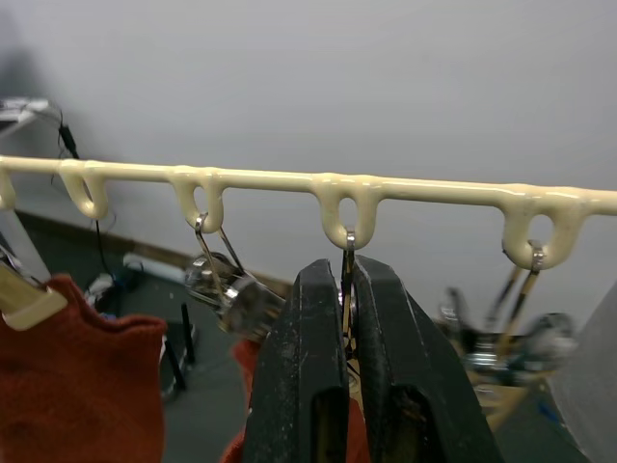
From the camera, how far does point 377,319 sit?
7.2 cm

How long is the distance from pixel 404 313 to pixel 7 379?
0.19 m

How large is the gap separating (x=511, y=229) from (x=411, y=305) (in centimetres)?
4.0

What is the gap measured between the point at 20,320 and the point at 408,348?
0.17 metres

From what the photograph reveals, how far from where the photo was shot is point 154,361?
210 millimetres

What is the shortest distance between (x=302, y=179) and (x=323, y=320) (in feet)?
0.15

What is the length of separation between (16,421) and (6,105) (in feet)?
3.37

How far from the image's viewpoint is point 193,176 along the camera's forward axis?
4.49 inches

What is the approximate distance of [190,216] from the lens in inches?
4.79

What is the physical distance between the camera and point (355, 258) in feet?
0.31

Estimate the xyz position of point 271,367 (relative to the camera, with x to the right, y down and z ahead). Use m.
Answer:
(-0.007, 0.024, 0.065)

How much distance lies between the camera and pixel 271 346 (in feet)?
0.22

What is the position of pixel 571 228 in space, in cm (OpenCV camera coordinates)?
(6.5, 0.0, 9.2)

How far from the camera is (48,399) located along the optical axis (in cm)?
17.7

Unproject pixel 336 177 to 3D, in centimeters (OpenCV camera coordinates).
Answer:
(0.7, -1.4, 10.1)

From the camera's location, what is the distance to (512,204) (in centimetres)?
9.2

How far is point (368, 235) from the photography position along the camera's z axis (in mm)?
103
